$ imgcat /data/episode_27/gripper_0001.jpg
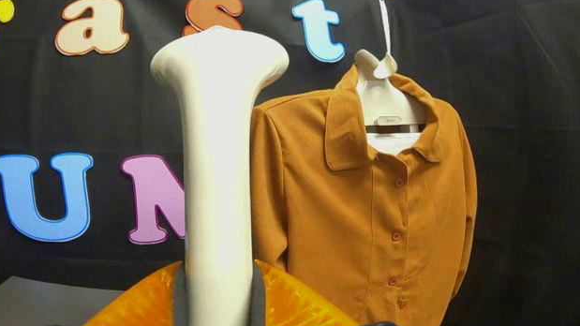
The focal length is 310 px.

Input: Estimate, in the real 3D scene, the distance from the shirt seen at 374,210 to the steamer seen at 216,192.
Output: Around 35.8 cm
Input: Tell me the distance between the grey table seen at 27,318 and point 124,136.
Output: Around 62.5 cm
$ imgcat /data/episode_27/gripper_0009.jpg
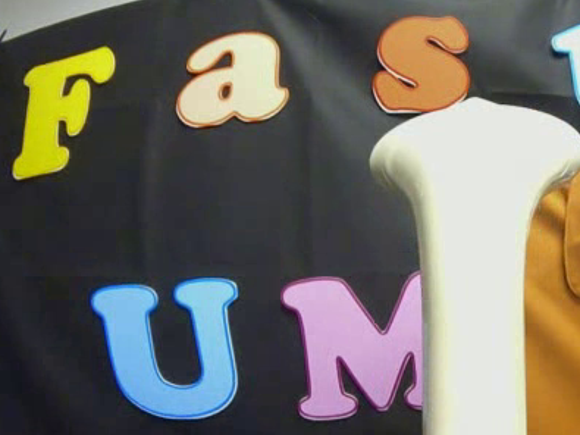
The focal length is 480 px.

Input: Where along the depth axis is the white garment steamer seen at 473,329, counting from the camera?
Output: Around 12.2 cm
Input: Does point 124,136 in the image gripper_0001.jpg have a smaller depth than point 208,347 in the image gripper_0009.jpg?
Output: Yes
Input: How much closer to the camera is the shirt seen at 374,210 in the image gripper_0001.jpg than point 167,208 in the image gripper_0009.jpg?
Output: 49.7 cm
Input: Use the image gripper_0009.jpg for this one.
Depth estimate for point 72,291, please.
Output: Around 93.0 cm
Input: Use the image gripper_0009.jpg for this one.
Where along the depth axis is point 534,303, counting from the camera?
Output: Around 32.7 cm
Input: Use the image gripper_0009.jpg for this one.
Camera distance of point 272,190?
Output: Around 92.8 cm
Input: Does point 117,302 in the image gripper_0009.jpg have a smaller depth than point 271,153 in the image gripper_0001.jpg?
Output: No
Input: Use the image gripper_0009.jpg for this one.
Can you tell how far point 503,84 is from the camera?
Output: Around 90.1 cm
